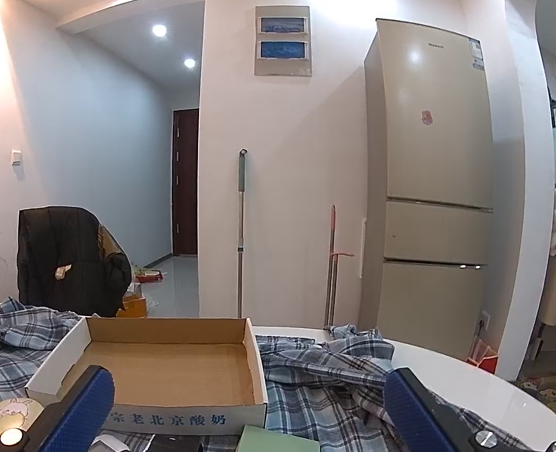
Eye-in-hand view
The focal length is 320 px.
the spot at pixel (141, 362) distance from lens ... 1.1 ft.
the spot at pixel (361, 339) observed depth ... 1.3 ft.
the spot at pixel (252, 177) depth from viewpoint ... 5.8 ft.
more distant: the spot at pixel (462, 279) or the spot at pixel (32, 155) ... The spot at pixel (32, 155).
